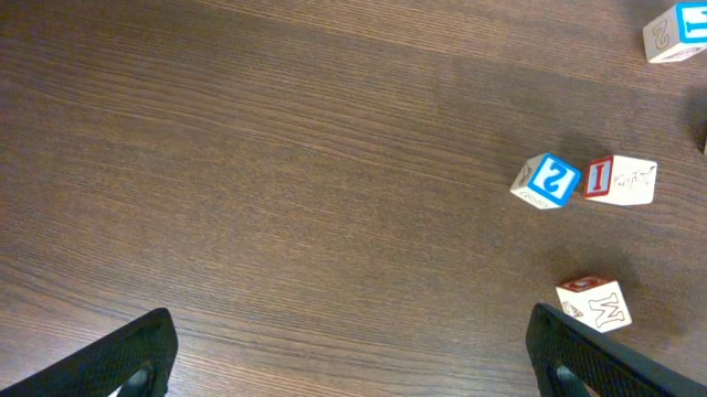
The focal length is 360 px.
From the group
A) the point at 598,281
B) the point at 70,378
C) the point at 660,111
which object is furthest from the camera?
the point at 660,111

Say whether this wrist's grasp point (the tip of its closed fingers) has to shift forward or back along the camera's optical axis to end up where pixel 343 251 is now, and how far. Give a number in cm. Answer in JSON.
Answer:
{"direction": "forward", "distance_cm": 18.8}

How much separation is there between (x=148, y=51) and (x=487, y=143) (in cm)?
29.3

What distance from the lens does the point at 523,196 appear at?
0.913 feet

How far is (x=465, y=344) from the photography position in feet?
0.901

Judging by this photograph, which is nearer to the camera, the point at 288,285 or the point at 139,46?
the point at 288,285

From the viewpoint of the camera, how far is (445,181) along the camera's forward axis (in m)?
0.286

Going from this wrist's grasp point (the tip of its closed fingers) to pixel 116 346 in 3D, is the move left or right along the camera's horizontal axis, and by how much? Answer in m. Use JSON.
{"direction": "left", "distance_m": 0.047}

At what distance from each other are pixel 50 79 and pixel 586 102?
447 mm

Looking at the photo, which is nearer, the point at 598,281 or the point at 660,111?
the point at 598,281

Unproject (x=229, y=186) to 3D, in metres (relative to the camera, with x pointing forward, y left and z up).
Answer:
(0.289, 0.101, 0.010)

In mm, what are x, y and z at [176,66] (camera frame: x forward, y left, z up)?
(299, 150, 112)

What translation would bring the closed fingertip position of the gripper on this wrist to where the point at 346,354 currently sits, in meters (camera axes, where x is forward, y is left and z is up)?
(0.181, 0.005, -0.086)

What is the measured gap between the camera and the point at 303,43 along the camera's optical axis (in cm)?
29.9

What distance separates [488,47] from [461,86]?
0.041 m

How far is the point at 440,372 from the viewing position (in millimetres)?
273

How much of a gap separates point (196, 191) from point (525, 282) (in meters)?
0.271

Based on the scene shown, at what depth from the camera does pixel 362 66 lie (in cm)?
29.6

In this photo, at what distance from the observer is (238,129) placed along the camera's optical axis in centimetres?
29.3

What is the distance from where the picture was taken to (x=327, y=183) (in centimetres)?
28.8

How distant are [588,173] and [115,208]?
0.380 metres

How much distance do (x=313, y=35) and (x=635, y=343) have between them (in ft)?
1.158

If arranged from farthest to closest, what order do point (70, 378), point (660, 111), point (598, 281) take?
point (660, 111) > point (598, 281) > point (70, 378)

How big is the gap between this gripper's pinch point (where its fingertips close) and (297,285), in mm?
194

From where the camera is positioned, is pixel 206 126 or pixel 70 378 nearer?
pixel 70 378

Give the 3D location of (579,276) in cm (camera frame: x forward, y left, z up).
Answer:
(27.7, -17.5, -6.0)

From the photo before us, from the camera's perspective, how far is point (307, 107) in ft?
0.964
